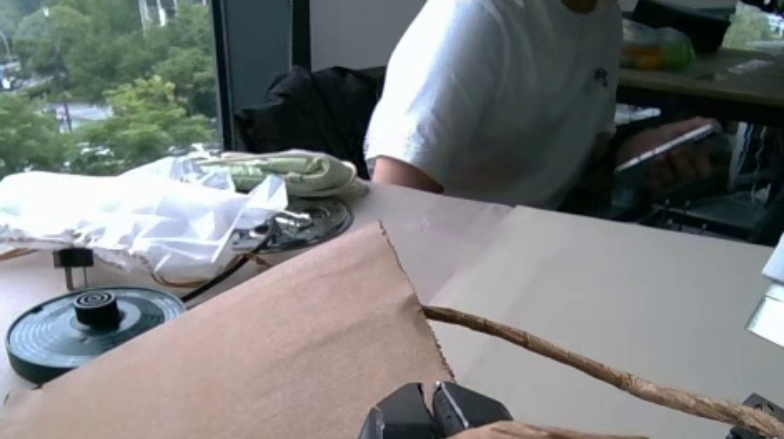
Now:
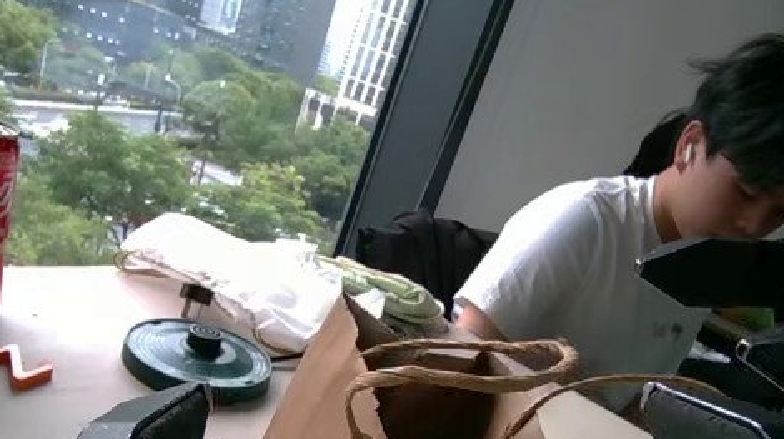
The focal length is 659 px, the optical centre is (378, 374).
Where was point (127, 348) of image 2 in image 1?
[11, 354]
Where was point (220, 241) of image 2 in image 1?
[80, 187]
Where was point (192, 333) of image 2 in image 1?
[78, 307]
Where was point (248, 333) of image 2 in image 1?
[148, 280]
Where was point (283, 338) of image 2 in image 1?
[188, 270]
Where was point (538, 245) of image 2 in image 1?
[437, 60]
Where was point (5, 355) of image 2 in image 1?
out of view
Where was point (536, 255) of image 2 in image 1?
[439, 72]
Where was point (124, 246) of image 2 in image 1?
out of view
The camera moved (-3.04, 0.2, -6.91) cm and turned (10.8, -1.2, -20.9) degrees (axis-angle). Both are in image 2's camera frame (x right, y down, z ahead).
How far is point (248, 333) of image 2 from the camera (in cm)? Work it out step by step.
In image 1: (148, 280)
Lens distortion: small
Without the rotation = (148, 280) rotated by (-10.8, 1.2, 20.9) degrees = (193, 331)
Disparity in x = 193 - 248 = -55 px
Pixels from centre = 193 - 378 = -185 px
Depth = (focal length × move right - pixels from centre × move ahead) / disparity = (659 × (-3.04) - (-185) × (-6.91)) / (-55) = (-2003.36 - 1278.35) / (-55) = -3281.71 / (-55) = 59.7 cm
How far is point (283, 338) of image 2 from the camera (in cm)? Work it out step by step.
In image 1: (188, 270)
Lens distortion: small
Without the rotation = (188, 270) rotated by (-10.8, 1.2, 20.9) degrees = (232, 336)
Disparity in x = 232 - 283 = -51 px
Pixels from centre = 232 - 378 = -146 px
Depth = (focal length × move right - pixels from centre × move ahead) / disparity = (659 × (-3.04) - (-146) × (-6.91)) / (-51) = (-2003.36 - 1008.86) / (-51) = -3012.22 / (-51) = 59.1 cm
